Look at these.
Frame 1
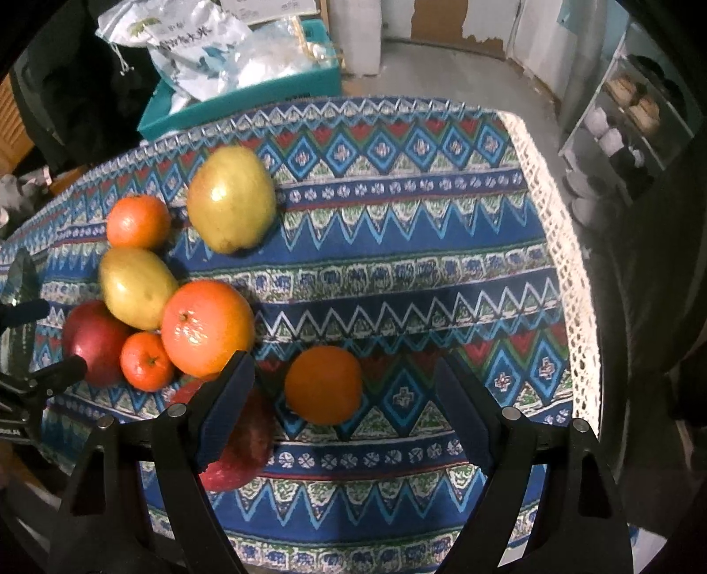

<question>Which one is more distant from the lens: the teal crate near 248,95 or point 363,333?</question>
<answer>the teal crate near 248,95</answer>
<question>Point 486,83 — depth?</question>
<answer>832 mm</answer>
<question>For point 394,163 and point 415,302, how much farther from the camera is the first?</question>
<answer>36 mm</answer>
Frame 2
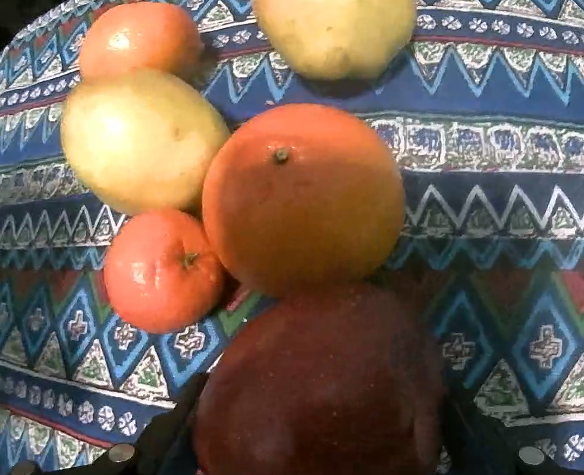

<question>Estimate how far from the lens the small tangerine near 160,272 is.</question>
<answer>116 mm</answer>
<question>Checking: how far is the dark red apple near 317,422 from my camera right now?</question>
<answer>61 mm</answer>
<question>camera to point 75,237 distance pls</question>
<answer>180 mm</answer>
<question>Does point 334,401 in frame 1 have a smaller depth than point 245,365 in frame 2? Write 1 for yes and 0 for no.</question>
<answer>0</answer>
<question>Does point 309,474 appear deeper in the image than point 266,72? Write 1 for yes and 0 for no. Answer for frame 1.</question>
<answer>0</answer>
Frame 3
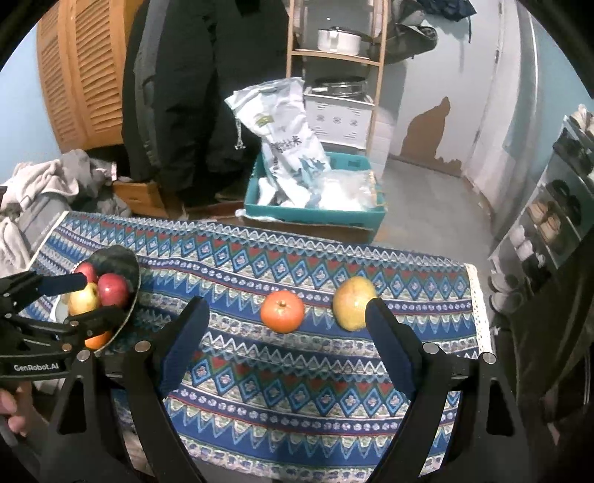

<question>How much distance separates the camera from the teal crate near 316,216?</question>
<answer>542 mm</answer>
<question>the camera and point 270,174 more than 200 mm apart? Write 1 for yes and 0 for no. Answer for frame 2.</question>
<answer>0</answer>
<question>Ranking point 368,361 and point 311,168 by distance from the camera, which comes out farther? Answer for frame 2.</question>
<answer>point 311,168</answer>
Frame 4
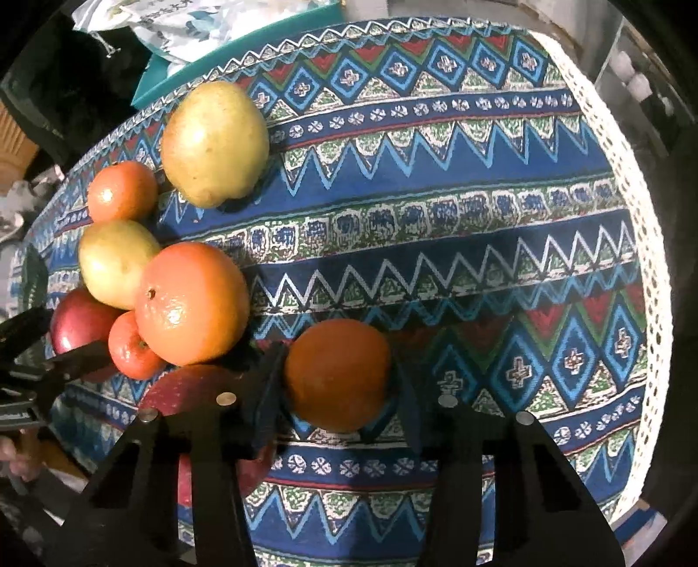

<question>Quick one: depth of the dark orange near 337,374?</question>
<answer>95 mm</answer>
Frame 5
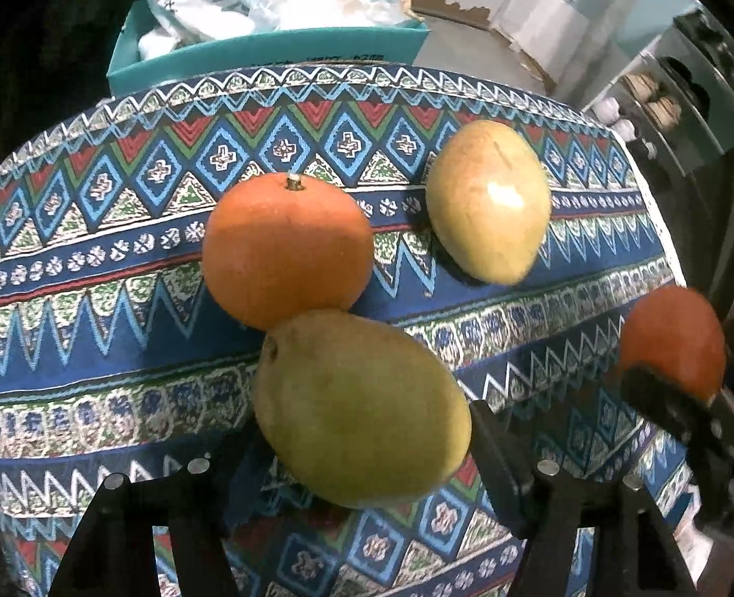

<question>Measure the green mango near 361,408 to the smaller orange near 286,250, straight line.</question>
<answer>50 mm</answer>
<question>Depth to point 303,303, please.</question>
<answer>99 mm</answer>
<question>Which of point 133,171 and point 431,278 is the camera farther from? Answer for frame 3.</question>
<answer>point 133,171</answer>
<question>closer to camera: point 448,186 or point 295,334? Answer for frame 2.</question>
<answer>point 295,334</answer>
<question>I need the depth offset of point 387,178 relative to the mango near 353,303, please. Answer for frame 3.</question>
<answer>983 mm</answer>
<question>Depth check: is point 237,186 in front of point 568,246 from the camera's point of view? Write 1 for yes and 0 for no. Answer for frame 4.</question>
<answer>0</answer>
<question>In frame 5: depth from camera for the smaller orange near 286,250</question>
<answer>91 mm</answer>
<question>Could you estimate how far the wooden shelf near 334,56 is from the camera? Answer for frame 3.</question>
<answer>527 mm</answer>
